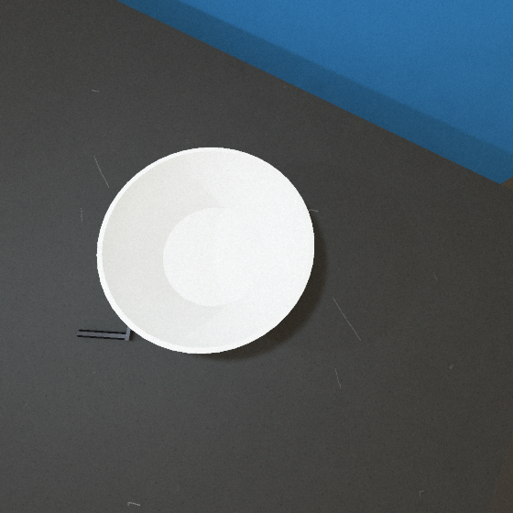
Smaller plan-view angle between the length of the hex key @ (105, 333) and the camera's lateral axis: 4 degrees
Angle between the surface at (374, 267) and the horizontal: 0 degrees
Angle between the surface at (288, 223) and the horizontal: 52 degrees
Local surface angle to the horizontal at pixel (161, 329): 55 degrees
